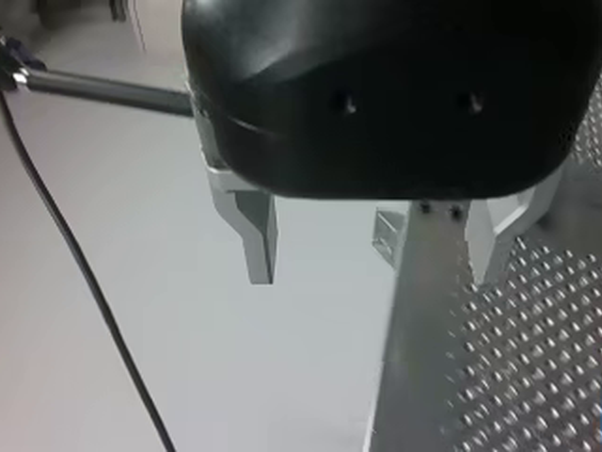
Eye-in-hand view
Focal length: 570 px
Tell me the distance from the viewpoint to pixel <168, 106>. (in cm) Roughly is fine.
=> It's roughly 73 cm from the lens.
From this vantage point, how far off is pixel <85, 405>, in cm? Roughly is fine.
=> Around 116 cm.
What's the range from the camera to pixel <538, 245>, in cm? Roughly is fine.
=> 51 cm or so.
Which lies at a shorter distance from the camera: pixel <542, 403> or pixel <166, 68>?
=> Looks like pixel <542, 403>.
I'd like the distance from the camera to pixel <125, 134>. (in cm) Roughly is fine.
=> 181 cm.
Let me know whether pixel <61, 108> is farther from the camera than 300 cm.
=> No
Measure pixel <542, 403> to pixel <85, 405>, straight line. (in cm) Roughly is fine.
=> It's about 99 cm.
